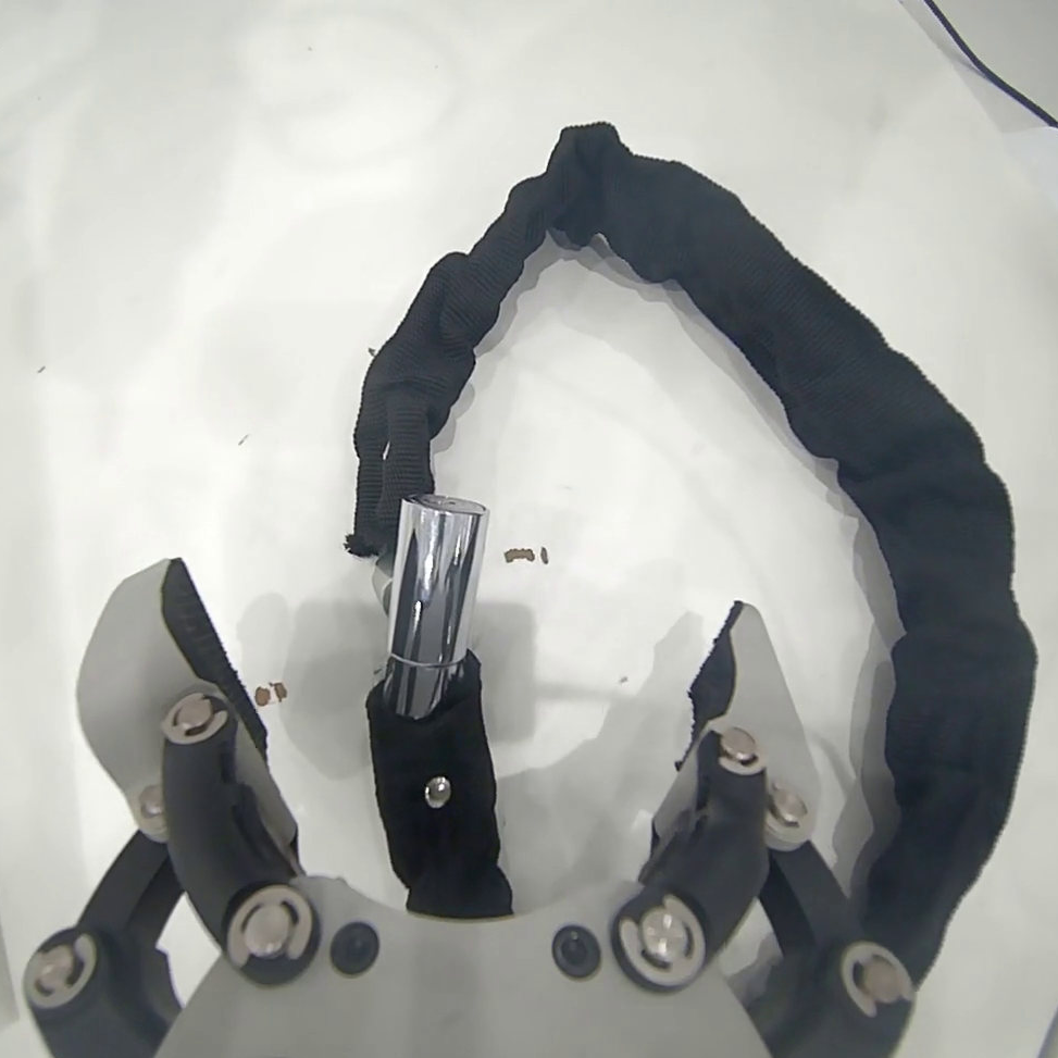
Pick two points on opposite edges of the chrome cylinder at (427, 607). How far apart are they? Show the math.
Physical span ≈ 1.9 cm
Opposite edges: (388, 601), (472, 614)
Apparent span = √((472 − 388)² + (614 − 601)²) = 85 px
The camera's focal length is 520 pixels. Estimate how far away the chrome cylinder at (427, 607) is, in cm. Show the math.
Distance from the camera = focal length × physical span ÷ apparent span = 520 × 1.9 ÷ 85 = 11.6 cm
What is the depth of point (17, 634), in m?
0.155
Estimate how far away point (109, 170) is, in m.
0.176
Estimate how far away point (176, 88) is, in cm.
17.9
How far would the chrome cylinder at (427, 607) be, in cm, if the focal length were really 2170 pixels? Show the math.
Distance from the camera = focal length × physical span ÷ apparent span = 2170 × 1.9 ÷ 85 = 48.5 cm
